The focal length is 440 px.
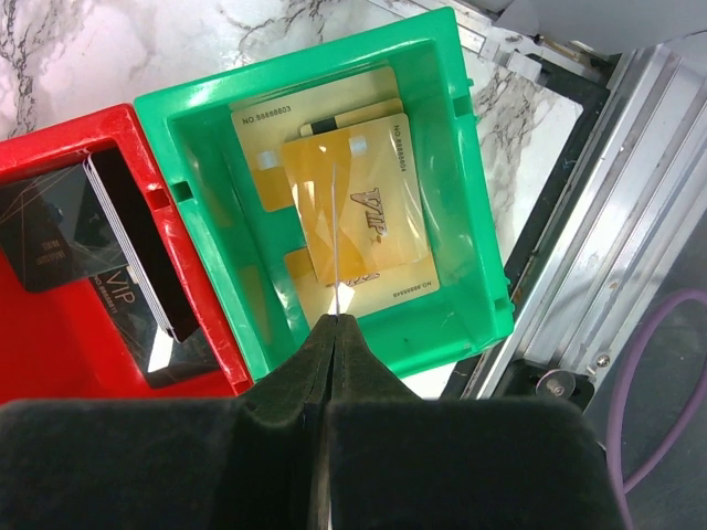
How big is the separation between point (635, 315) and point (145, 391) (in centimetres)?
33.7

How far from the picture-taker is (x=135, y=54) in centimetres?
21.4

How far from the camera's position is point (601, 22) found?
240 millimetres

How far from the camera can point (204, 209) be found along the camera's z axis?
0.165 metres

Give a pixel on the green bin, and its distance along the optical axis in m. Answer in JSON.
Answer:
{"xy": [470, 166], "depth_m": 0.176}

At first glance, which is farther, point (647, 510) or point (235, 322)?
point (647, 510)

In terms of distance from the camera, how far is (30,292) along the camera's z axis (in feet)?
0.747

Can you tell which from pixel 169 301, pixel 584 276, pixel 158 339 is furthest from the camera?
pixel 584 276

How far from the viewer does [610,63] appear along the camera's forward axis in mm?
276

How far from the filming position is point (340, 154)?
0.730ft

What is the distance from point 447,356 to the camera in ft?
0.793

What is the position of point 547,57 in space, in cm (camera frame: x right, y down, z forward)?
(12.3, -13.5, 27.6)

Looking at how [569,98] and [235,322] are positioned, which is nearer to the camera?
[235,322]

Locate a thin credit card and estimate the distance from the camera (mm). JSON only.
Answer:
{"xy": [333, 221], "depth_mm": 238}

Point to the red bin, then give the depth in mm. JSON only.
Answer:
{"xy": [66, 138], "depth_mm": 152}

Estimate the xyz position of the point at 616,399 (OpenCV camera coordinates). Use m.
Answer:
(0.148, 0.075, 0.244)

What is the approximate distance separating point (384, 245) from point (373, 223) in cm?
1.6

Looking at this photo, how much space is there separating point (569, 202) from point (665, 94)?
0.082 metres

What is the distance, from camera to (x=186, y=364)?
10.53 inches

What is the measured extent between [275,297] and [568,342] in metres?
0.209
